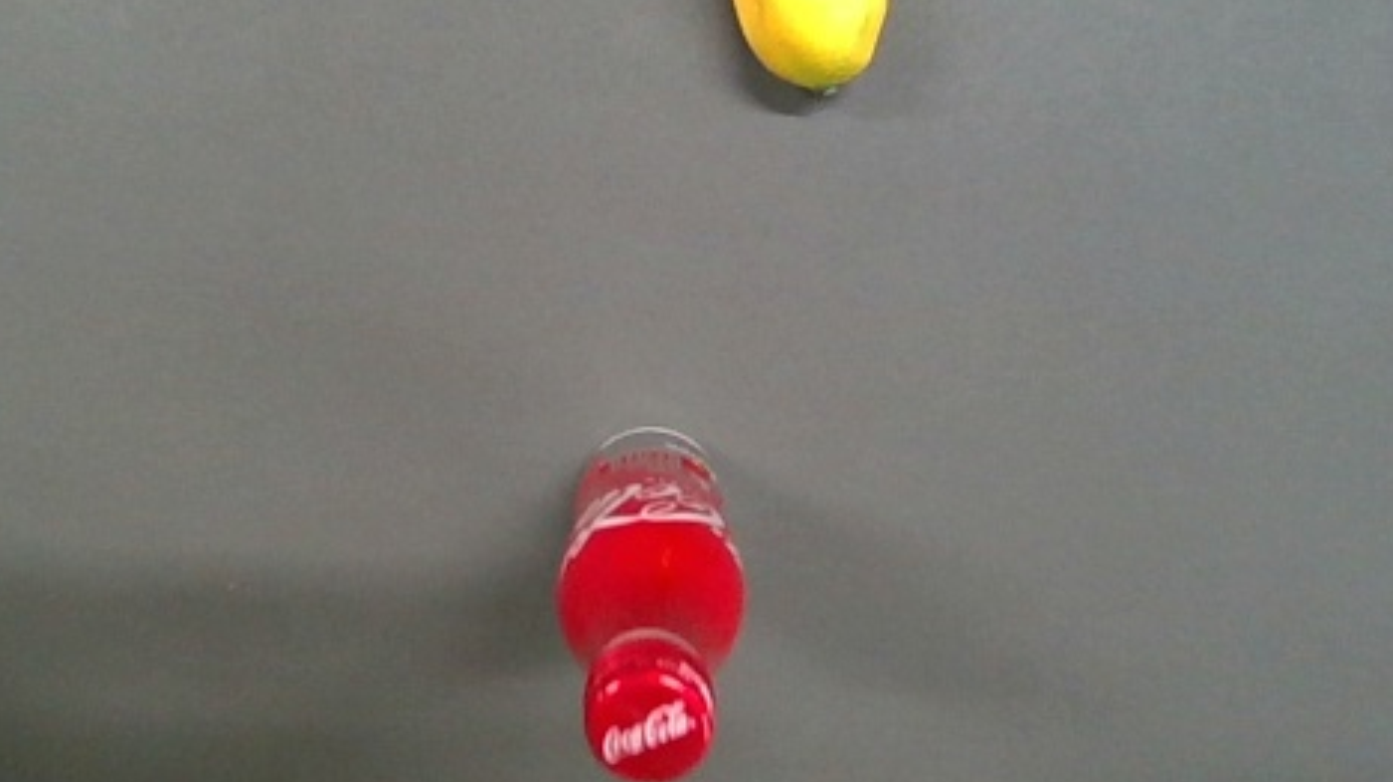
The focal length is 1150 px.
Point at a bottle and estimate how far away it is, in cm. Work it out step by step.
Location: (651, 589)
Endpoints: (559, 607), (744, 607)
Span in pixels = 744 − 559 = 185 px
Actual span ≈ 4.9 cm
Depth = focal length × actual span / span in pixels = 1150 × 4.9 / 185 = 30.5 cm
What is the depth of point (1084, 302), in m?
0.407
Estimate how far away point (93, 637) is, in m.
0.439
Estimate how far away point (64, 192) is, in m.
0.406
